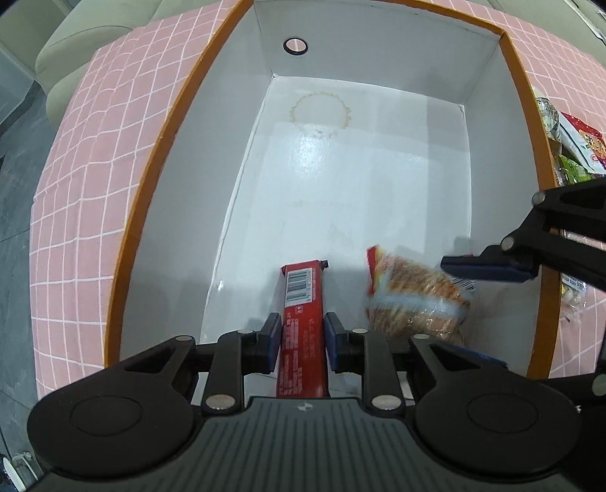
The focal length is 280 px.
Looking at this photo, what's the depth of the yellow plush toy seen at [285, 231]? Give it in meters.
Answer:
I'd need a view that shows the yellow plush toy, and this one doesn't.
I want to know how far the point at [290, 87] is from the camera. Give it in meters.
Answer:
approx. 0.249 meters
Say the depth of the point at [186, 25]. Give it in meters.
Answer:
approx. 0.301 meters
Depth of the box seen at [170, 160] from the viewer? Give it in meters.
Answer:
approx. 0.134 meters
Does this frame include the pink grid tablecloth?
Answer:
yes
